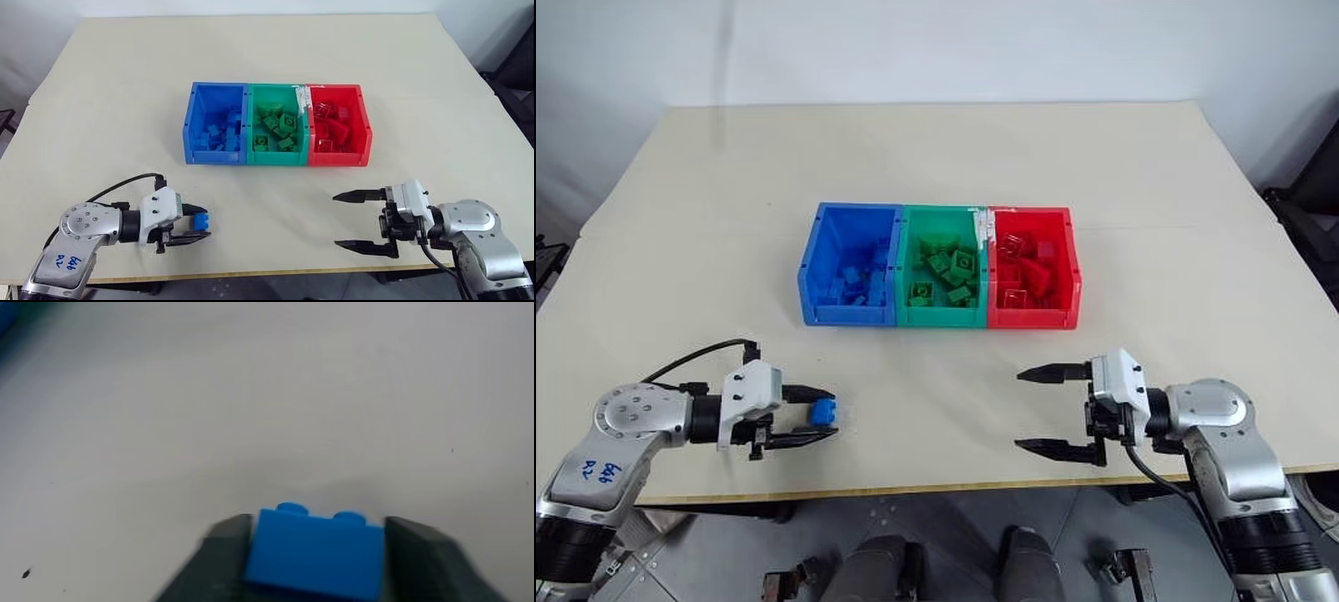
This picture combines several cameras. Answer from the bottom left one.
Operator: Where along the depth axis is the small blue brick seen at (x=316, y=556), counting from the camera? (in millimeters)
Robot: 89 millimeters.
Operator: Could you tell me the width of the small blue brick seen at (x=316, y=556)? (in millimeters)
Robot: 20 millimeters.
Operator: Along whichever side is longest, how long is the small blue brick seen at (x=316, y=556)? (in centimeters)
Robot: 3 centimeters.
